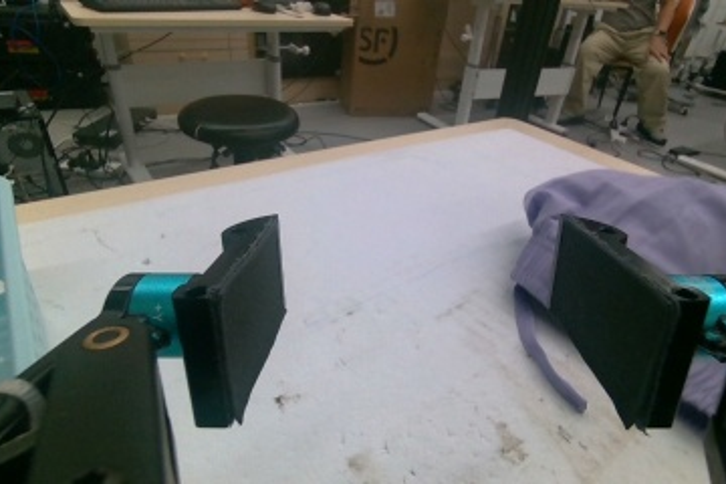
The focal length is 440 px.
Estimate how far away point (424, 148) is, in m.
0.539
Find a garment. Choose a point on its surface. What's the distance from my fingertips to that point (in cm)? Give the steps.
Where the fingertips would meet: at (416, 270), depth ≈ 11.4 cm
Garment: at (616, 45), depth ≈ 255.0 cm
Forward = object depth − fingertip depth = 255.0 − 11.4 = 243.6 cm
Right of the fingertips ≈ 137.9 cm
Down from the fingertips ≈ -115.9 cm
Distance = √(forward² + right² + down²) = √(243.6² + 137.9² + (-115.9)²) = 303.0 cm
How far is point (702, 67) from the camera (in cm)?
384.5
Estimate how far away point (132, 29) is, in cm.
111.6
